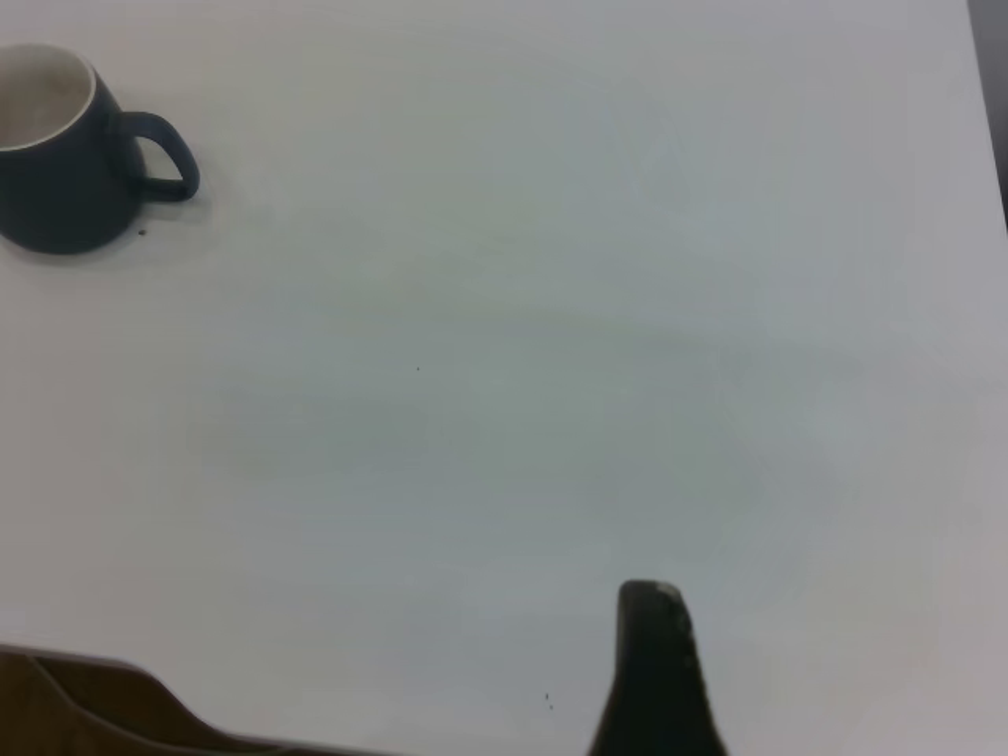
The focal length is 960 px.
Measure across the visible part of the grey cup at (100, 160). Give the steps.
Physical span: about 9.9 cm
Edge pixels: (100, 77), (100, 248)
Apparent span = 248 - 77 = 171 px
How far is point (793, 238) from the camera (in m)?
0.58
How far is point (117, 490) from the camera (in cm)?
49.3
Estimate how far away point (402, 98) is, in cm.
63.1
